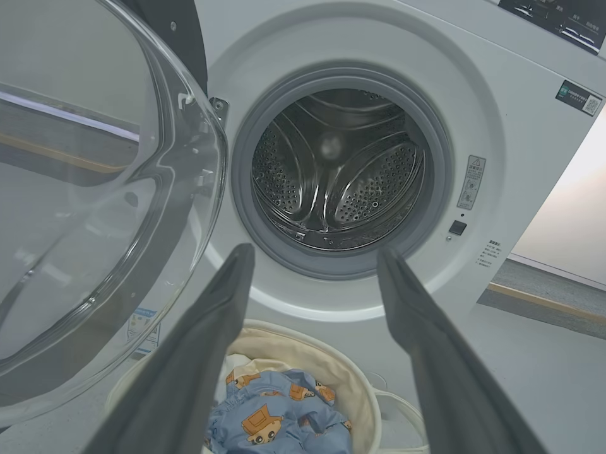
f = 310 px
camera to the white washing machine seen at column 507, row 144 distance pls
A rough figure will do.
0.42 m
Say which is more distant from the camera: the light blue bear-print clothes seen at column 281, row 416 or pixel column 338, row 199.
pixel column 338, row 199
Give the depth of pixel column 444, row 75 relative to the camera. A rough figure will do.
0.40 m
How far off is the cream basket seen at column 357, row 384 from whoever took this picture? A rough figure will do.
0.52 m
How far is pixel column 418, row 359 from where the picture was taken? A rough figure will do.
0.07 m
